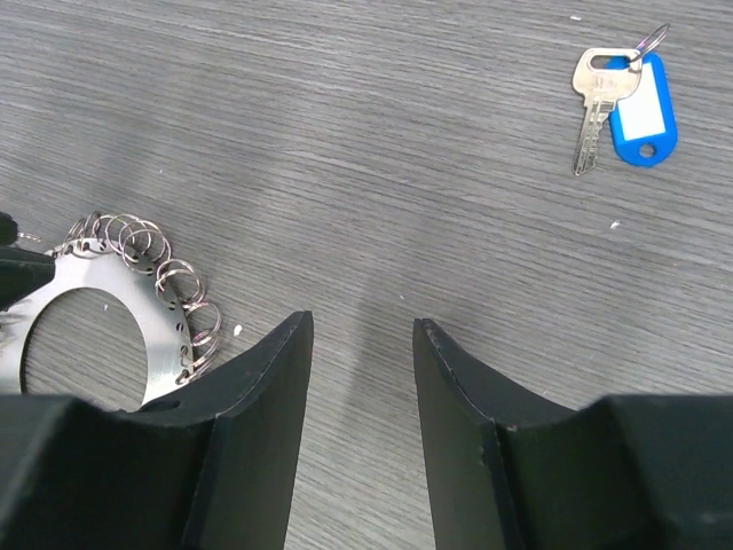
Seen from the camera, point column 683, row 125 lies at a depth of 175 mm.
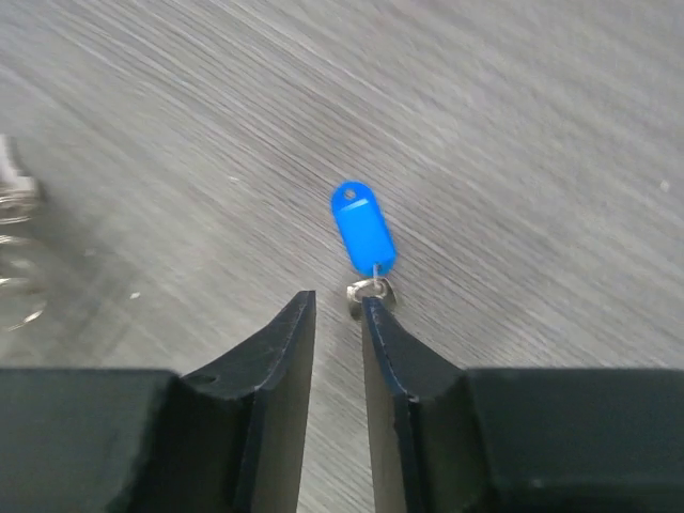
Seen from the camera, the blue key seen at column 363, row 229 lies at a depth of 203 mm.
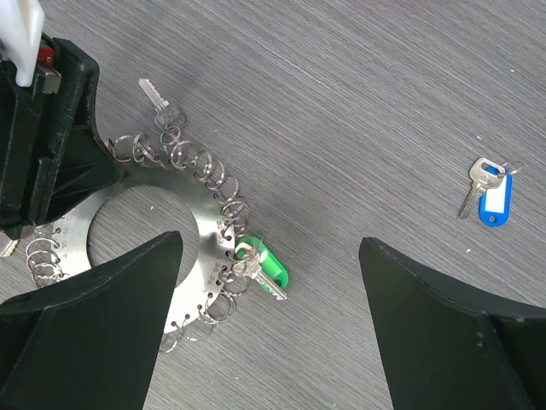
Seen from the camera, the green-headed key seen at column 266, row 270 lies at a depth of 254 mm.
